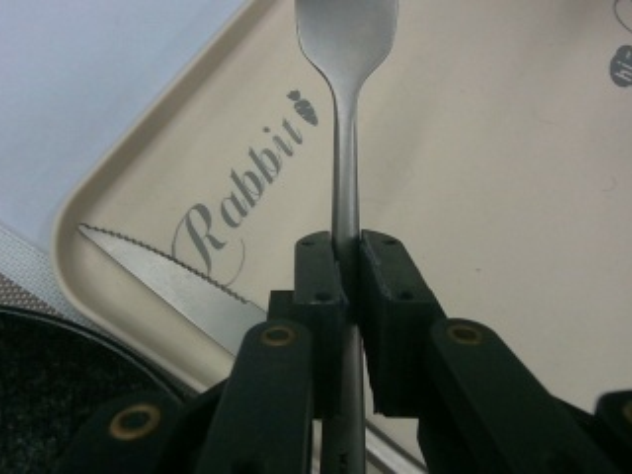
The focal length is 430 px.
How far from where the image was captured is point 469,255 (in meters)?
0.195

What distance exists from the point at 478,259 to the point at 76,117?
0.190 metres

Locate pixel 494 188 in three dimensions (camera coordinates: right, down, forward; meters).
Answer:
(0.087, -0.023, 0.209)

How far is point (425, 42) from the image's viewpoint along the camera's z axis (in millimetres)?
228

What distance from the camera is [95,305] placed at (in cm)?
15.5

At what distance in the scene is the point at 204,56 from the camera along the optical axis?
192 mm

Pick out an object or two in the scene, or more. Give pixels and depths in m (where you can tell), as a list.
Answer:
- metal fork [344, 149]
- serrated knife [162, 279]: 0.167 m

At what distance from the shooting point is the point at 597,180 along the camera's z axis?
22.1 centimetres

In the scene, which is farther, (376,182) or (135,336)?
(376,182)

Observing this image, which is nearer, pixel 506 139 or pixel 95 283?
pixel 95 283

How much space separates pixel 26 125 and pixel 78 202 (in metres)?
0.049

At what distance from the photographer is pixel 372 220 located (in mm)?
192

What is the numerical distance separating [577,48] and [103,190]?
0.864 feet

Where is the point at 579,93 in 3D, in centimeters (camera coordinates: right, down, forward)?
(14.5, -7.9, 23.6)

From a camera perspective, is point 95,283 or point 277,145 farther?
point 277,145

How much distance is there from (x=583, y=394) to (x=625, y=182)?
113mm

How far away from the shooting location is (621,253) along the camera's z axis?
0.690 feet

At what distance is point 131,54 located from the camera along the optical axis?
0.198 m
